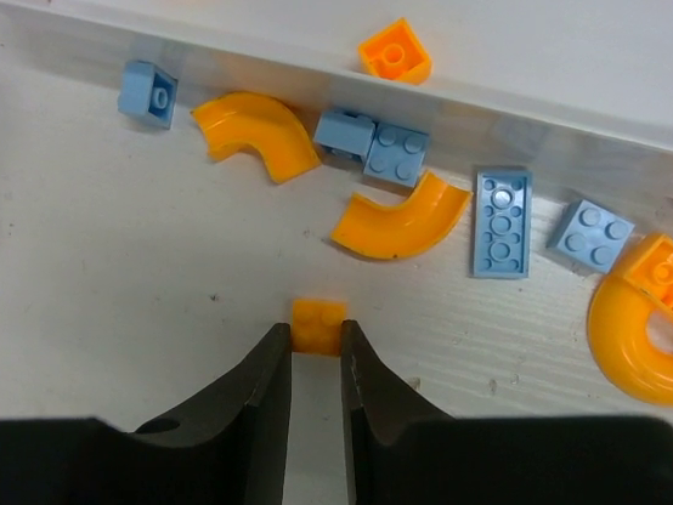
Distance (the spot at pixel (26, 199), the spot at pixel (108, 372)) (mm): 69
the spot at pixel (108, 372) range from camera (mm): 165
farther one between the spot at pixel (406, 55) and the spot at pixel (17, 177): spot at pixel (17, 177)
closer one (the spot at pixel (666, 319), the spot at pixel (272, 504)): spot at pixel (272, 504)
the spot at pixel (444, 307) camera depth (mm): 149
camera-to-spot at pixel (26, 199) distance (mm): 171
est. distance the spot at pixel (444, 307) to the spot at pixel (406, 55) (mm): 76
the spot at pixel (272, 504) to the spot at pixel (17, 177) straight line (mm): 151
